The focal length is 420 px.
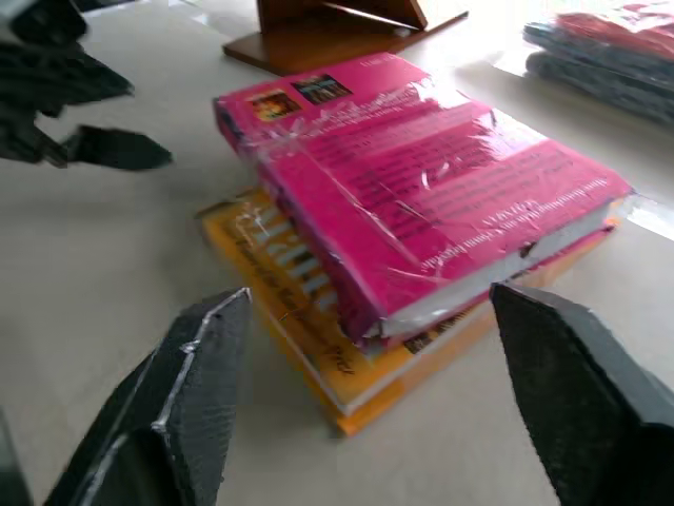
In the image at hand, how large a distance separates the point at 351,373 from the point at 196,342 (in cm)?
11.3

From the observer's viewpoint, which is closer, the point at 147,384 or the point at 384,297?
the point at 147,384

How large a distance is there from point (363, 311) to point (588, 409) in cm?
9.8

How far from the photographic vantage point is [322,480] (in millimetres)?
165

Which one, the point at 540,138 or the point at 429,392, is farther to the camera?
the point at 540,138

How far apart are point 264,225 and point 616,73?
32.7cm

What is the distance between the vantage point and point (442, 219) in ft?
0.599

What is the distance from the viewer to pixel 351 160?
21.8 cm

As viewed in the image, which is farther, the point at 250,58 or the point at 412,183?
the point at 250,58

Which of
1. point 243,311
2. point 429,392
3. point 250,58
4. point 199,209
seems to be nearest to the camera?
point 243,311

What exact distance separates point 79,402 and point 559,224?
23.8cm

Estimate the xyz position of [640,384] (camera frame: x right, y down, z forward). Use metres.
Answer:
(0.045, 0.019, 0.060)

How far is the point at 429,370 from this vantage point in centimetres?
19.1

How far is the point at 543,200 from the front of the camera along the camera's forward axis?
0.191 m

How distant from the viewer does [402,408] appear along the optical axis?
0.184m

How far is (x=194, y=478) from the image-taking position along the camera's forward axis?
0.209 ft

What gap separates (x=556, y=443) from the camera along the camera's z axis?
72 mm

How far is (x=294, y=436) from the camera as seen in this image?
0.177 m

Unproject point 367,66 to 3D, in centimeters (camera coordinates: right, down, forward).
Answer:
(2.5, -13.3, 29.7)

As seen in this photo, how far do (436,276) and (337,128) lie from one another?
120mm

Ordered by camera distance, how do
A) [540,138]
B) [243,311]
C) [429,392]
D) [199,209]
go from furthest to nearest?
[199,209], [540,138], [429,392], [243,311]

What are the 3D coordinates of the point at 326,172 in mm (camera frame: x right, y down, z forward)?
(-3, -41, 211)

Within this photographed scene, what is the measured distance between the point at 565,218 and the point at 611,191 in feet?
0.117
